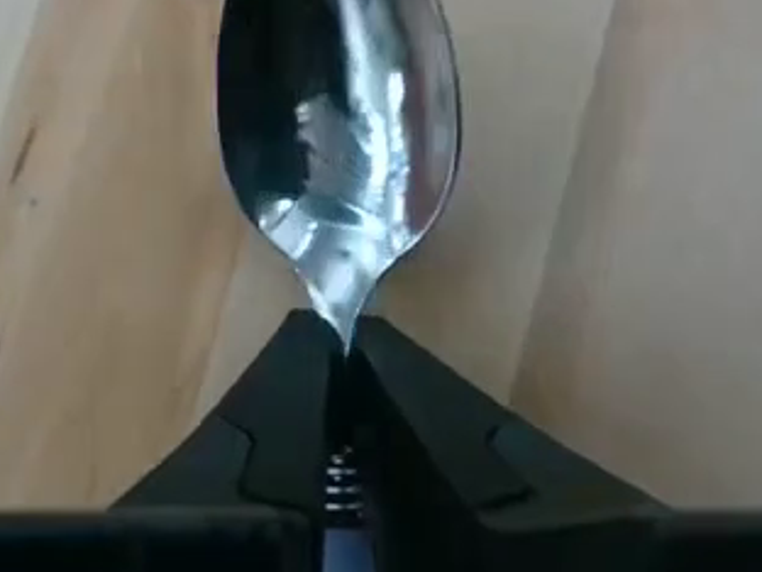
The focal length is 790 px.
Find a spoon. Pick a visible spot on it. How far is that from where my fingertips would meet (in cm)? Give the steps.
Where the fingertips would meet: pixel (339, 346), depth ≈ 11.0 cm
Spoon: pixel (338, 81), depth ≈ 10.7 cm
Ahead = object depth - fingertip depth = 10.7 - 11.0 = -0.3 cm
Right of the fingertips ≈ 0.0 cm
Down from the fingertips ≈ -3.6 cm
Straight-line distance = √(ahead² + right² + down²) = √((-0.3)² + 0.0² + (-3.6)²) = 3.6 cm
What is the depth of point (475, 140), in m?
0.118
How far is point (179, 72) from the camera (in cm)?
12.5
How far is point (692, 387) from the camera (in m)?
0.110
